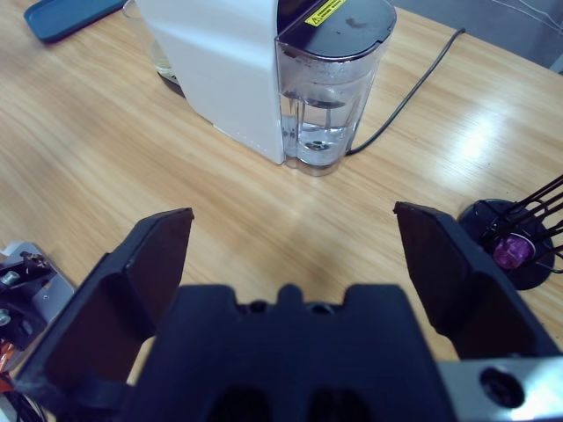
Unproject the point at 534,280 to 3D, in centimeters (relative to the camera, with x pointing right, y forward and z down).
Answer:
(27.3, 28.4, 6.3)

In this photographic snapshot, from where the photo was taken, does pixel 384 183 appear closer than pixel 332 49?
No

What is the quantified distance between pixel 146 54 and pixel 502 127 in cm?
59.3

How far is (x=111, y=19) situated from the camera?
1.658 ft

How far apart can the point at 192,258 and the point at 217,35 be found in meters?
0.232

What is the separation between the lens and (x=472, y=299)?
73 mm

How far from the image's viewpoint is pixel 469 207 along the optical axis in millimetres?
325

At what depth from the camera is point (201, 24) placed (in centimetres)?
23.8

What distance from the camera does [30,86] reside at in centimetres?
43.5

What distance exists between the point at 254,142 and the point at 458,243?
12.06 inches

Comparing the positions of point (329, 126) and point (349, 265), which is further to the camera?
point (349, 265)

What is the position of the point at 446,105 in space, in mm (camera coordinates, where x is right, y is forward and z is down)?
(240, 395, -179)

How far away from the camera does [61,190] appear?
351 mm

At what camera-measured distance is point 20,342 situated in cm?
26.1

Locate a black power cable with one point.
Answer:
(414, 89)

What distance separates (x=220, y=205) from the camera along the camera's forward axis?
1.110 ft

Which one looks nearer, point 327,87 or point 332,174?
point 327,87

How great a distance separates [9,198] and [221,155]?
298 mm
